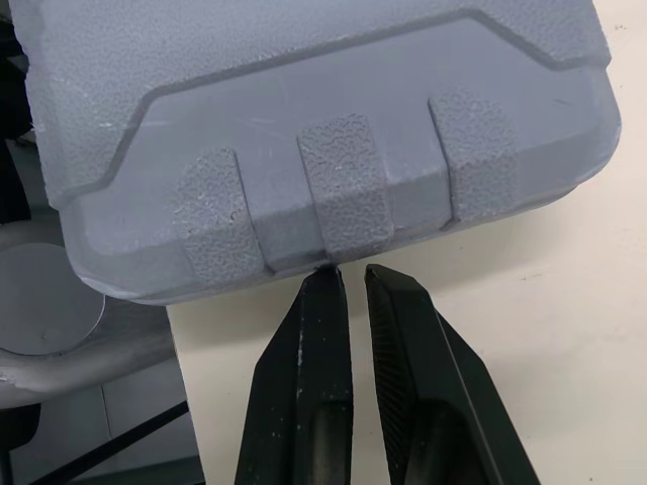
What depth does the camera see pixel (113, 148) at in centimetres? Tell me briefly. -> Pixel (113, 148) sits about 7.5 cm away.
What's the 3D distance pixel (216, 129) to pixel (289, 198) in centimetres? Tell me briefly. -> The distance is about 1.9 cm.
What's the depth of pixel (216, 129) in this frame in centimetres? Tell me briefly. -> 7.5 cm from the camera.
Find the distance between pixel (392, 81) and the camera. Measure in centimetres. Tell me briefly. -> It's roughly 7.4 cm from the lens.
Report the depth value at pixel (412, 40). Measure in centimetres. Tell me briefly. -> That's 7.5 cm.
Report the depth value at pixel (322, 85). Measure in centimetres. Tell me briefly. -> About 7.5 cm.
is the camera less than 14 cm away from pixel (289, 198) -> Yes.
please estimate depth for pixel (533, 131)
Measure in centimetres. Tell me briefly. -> The camera is 7.4 cm from pixel (533, 131).
